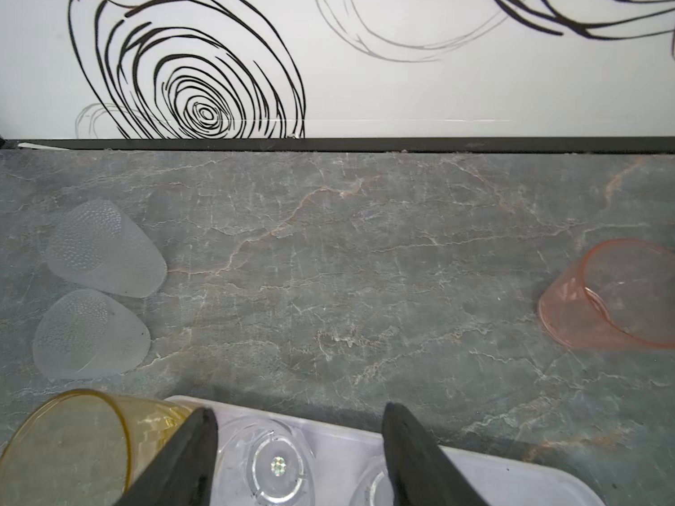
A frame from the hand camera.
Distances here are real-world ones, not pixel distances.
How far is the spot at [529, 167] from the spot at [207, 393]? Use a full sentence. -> The Euclidean distance from the spot at [529, 167] to the spot at [207, 393] measures 16.6in.
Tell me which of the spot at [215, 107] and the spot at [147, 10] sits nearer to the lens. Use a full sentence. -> Weighing the spot at [215, 107] against the spot at [147, 10] for camera distance, the nearer is the spot at [147, 10].
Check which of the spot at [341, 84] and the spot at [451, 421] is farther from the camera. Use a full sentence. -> Ranking the spot at [341, 84] and the spot at [451, 421] by depth, the farther comes out as the spot at [341, 84].
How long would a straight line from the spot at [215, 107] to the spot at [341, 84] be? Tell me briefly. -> The spot at [215, 107] and the spot at [341, 84] are 7.2in apart.
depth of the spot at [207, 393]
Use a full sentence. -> The z-distance from the camera to the spot at [207, 393] is 11.4in.
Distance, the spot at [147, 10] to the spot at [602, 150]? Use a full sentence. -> Measured point to point, the spot at [147, 10] and the spot at [602, 150] are 21.3in apart.
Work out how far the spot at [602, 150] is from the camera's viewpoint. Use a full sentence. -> The camera sees the spot at [602, 150] at a depth of 15.5in.
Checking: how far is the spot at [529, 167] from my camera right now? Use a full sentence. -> By my estimate, the spot at [529, 167] is 14.8in from the camera.
